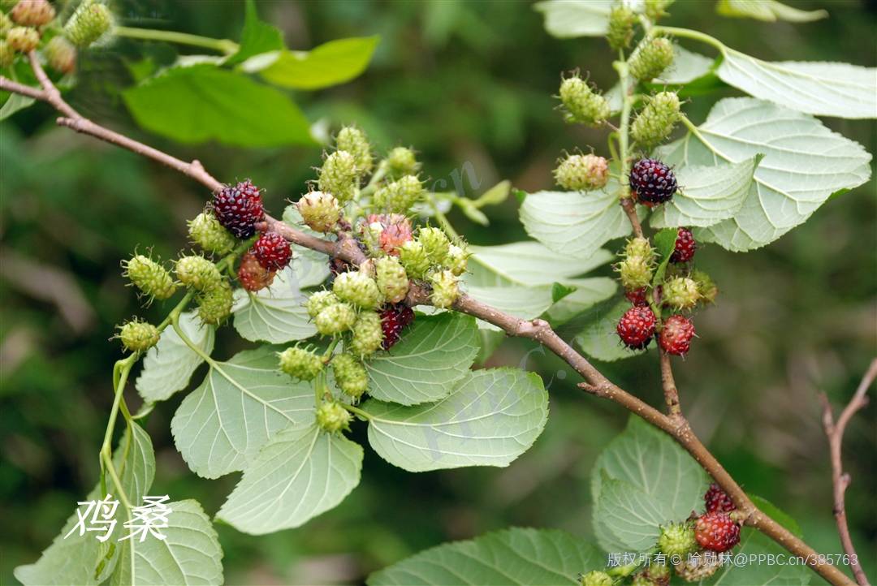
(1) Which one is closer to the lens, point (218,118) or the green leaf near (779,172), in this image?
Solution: Pretty sure it's the green leaf near (779,172).
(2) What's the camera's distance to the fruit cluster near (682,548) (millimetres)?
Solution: I'd say 279 mm.
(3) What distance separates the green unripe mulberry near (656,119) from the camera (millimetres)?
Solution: 294 mm from the camera.
